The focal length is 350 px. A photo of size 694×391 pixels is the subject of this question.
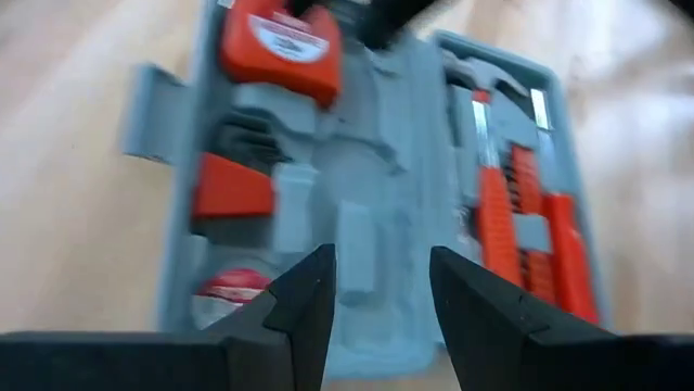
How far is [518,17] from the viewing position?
12.44 inches

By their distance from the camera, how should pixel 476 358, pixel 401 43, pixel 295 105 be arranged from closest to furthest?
pixel 476 358, pixel 295 105, pixel 401 43

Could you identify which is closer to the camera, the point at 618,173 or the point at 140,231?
the point at 140,231

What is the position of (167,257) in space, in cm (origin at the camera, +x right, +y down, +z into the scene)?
(-7.0, 2.3, 13.4)

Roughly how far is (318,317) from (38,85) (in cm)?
16.9

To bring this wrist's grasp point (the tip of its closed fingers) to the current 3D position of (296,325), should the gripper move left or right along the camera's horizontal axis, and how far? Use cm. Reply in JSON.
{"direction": "left", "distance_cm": 1.9}

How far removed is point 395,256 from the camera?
0.19 m

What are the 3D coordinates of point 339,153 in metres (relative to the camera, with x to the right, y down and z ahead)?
(-0.006, -0.025, 0.196)

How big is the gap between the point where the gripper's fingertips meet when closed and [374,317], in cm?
8.0

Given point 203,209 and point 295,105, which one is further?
point 295,105

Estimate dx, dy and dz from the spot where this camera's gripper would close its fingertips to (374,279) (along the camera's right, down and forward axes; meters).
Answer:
(0.002, 0.022, 0.068)

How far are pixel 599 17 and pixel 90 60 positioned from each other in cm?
46.4

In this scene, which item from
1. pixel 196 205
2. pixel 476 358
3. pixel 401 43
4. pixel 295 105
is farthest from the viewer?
pixel 401 43

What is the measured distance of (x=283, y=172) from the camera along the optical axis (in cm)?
16.8

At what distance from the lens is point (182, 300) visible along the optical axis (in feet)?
0.45

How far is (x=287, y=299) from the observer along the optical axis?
69mm

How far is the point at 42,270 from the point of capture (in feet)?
0.45

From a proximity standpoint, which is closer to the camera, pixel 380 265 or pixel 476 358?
pixel 476 358

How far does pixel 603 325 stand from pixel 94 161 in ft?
0.97

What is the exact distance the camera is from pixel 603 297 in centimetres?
25.2

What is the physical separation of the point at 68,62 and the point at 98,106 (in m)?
0.03

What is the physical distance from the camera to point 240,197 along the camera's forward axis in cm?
15.7

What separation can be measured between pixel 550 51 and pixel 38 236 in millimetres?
389

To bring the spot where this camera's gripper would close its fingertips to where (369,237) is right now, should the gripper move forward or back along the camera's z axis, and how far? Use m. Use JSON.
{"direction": "forward", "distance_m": 0.072}

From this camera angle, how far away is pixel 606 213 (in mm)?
287

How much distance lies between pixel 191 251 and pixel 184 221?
1.3cm

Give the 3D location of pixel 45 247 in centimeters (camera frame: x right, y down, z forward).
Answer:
(-12.2, 1.9, 13.9)
